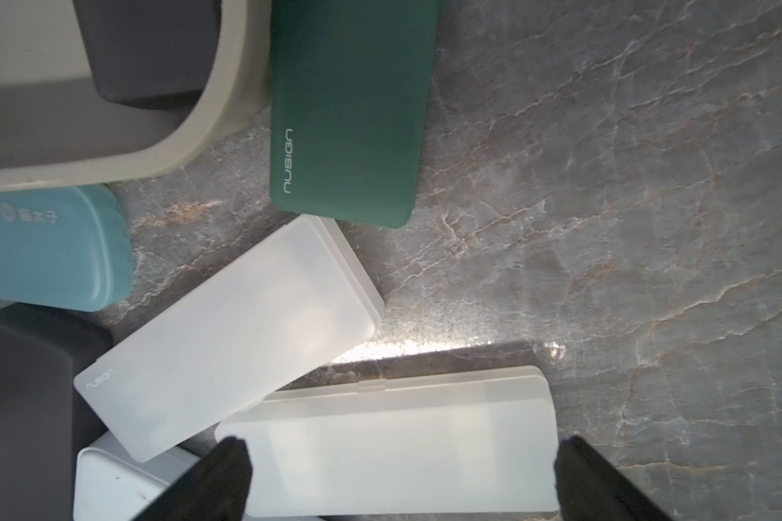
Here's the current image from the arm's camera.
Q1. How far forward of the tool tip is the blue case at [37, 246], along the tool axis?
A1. Looks like 11.9 centimeters.

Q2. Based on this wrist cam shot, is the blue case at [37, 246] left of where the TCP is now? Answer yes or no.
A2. Yes

